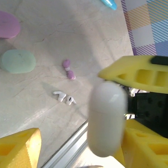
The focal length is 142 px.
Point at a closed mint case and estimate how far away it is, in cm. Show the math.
Pixel: (17, 60)
Opposite edges: (17, 49), (17, 73)
Size in pixels = 73 − 49 = 24 px
Physical size ≈ 4.1 cm
Distance = focal length × physical size ÷ size in pixels = 142 × 4.1 ÷ 24 = 24.3 cm
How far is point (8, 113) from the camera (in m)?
0.247
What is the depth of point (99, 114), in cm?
7.1
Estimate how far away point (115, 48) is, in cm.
53.1
